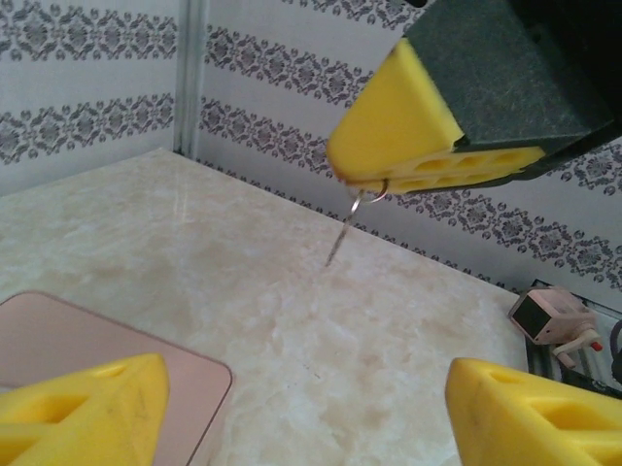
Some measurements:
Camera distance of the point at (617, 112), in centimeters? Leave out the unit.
10.6
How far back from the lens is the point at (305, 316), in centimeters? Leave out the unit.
45.1
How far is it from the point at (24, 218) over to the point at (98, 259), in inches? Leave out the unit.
5.1
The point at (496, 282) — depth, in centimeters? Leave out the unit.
67.2
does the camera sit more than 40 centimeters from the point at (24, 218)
Yes.
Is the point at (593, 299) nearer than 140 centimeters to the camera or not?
Yes.
